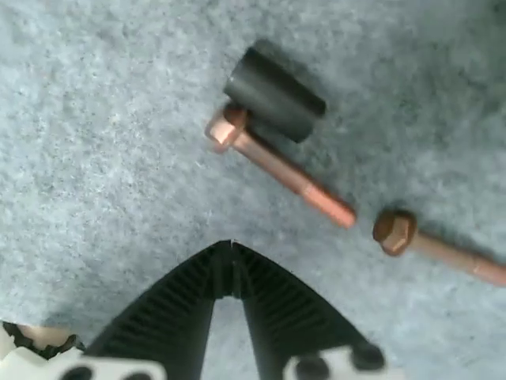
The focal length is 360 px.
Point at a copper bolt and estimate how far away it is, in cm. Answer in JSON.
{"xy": [396, 231], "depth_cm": 14.5}
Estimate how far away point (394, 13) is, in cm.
12.0
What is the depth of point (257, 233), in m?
0.172
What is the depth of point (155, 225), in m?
0.175
